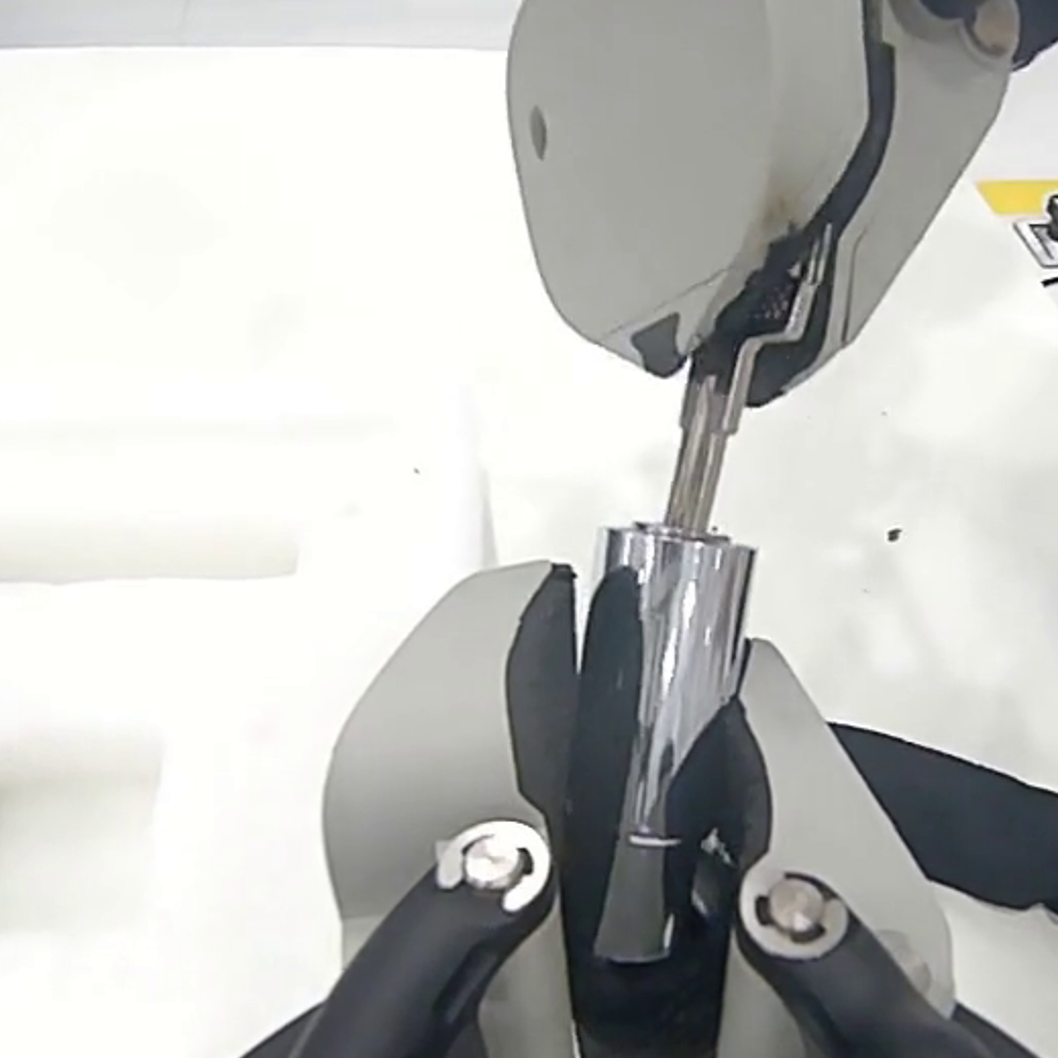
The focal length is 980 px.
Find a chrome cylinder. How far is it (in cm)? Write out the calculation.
Location: (690, 579)
Edges: (630, 962), (680, 530)
Size in pixels = sqrt((680 - 630)**2 + (962 - 530)**2) = 435 px
Physical size ~ 4.8 cm
Distance = focal length * physical size / size in pixels = 980 * 4.8 / 435 = 10.8 cm
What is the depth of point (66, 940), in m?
0.20
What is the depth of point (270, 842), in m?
0.22
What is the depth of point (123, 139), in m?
0.44
